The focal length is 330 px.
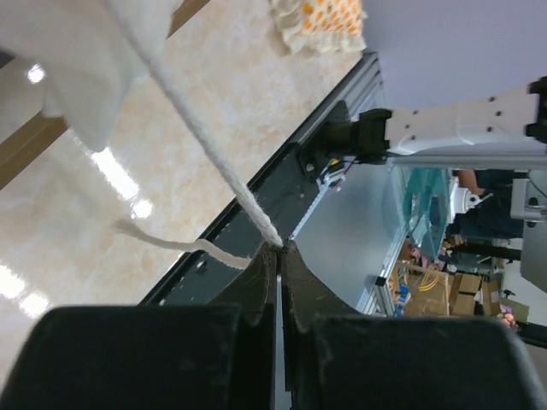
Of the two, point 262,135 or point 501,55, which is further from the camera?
point 501,55

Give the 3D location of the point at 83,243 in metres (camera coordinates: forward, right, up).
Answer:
(0.309, -0.182, -0.035)

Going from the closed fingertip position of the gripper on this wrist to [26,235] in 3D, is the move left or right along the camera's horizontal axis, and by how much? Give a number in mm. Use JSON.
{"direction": "left", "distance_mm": 209}

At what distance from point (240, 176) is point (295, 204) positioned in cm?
13.9

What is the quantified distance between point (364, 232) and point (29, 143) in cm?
75.2

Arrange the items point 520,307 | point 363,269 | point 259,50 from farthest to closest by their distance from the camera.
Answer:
1. point 520,307
2. point 363,269
3. point 259,50

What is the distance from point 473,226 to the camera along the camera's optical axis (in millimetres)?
1672

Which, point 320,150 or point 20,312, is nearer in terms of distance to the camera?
point 20,312

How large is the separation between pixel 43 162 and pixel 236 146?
0.23 m

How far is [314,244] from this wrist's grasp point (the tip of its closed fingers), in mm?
505

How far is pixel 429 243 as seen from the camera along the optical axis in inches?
46.28

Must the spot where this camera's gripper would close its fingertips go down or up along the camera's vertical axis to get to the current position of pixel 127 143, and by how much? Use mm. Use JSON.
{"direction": "up", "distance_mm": 82}

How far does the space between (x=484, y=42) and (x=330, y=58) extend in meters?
0.33

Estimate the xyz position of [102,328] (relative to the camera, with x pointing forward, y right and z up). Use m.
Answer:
(0.033, -0.017, -0.012)

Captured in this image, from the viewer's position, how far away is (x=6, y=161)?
0.586 ft

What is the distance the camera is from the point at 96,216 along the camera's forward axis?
0.32 m

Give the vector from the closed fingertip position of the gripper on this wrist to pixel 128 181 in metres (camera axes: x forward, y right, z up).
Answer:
(0.190, -0.153, 0.044)

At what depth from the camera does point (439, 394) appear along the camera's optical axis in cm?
2.9

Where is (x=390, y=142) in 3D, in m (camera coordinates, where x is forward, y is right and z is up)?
(0.510, 0.172, 0.097)

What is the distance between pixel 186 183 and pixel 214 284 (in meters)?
0.14

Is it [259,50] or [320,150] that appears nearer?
[259,50]

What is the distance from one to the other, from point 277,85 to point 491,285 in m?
4.71

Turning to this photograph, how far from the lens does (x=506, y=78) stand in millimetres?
697

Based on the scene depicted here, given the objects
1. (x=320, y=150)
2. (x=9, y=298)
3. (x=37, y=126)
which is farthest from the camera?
(x=320, y=150)

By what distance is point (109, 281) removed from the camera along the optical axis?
0.33 m

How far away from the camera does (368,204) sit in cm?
84.5

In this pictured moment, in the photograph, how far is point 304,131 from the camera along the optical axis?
583 millimetres
